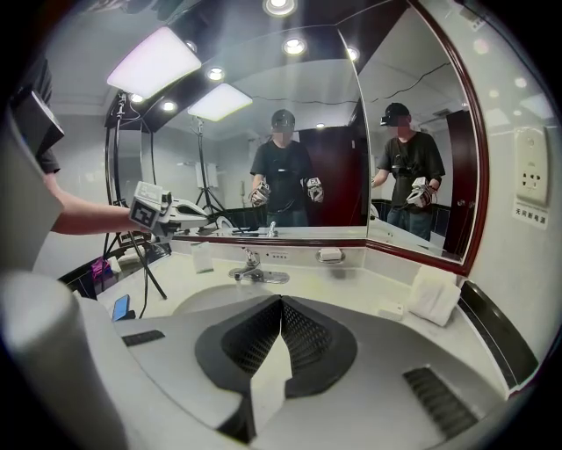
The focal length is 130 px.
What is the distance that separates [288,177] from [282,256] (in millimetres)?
746

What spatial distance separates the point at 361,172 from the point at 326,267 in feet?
5.15

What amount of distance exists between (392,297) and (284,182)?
103.7 centimetres

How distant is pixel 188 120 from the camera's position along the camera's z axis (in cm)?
115.7

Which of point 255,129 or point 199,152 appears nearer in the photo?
point 199,152

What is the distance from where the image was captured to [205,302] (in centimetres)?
42.6

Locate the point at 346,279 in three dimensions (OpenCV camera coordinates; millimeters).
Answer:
(244, 193, 460)

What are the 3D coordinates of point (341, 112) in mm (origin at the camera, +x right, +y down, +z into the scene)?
(776, -1530, 1340)

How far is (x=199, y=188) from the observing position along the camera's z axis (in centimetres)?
164.0

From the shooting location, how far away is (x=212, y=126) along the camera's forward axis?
1515 mm

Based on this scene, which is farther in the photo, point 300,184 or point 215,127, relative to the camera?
point 215,127

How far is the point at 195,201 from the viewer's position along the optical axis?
1587mm

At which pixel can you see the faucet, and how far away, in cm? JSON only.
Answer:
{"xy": [255, 270], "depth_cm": 48.9}

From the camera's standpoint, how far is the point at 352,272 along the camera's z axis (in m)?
0.49

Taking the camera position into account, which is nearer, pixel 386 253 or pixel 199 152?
pixel 386 253

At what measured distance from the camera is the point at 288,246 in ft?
1.82

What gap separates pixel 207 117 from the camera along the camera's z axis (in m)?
0.78

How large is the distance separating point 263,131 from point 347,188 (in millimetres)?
1609
